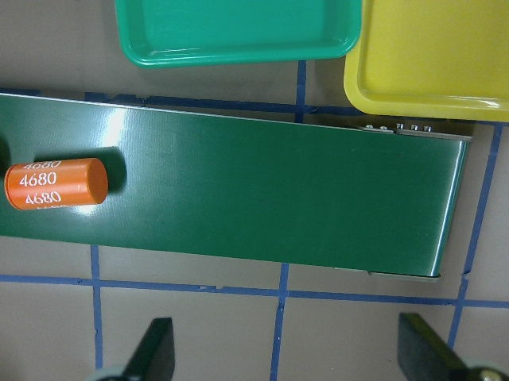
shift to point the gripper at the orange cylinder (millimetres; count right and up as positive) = (-199, 44)
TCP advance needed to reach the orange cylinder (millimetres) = 195
